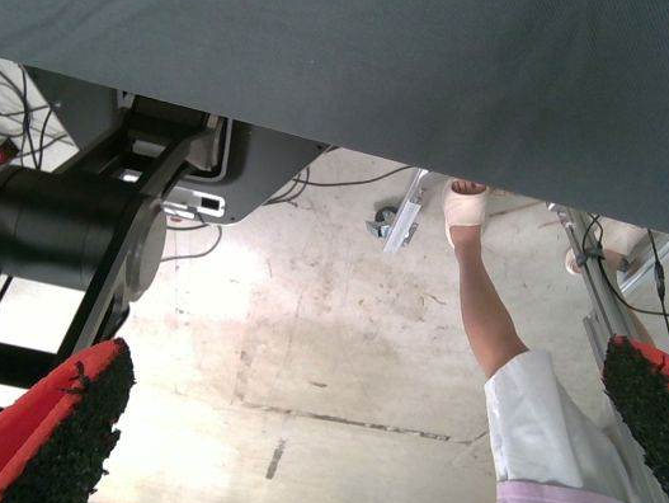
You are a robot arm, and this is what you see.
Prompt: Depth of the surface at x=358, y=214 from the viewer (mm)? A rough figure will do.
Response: Somewhere near 1341 millimeters.

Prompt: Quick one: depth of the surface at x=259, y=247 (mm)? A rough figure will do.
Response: Somewhere near 1458 millimeters.

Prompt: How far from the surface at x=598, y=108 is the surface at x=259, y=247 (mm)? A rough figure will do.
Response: Looks like 1289 millimeters.

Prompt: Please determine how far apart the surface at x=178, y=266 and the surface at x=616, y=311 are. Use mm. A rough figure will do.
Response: Around 1199 millimeters, point to point.

